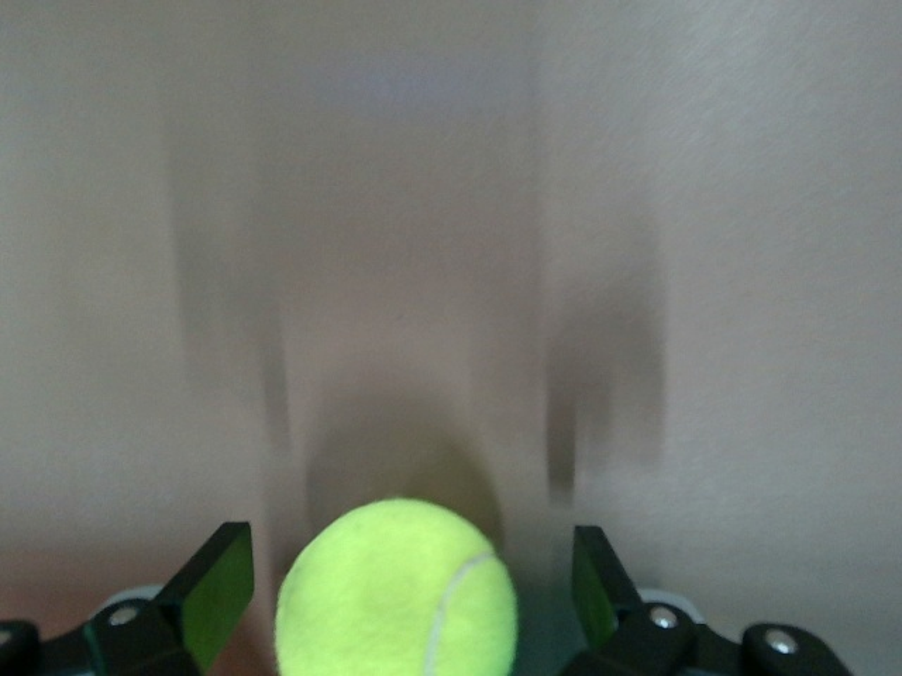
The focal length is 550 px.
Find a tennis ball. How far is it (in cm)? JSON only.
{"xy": [399, 592], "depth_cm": 14.0}
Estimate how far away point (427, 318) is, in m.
0.167
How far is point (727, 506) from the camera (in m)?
0.157
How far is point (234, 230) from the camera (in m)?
0.176
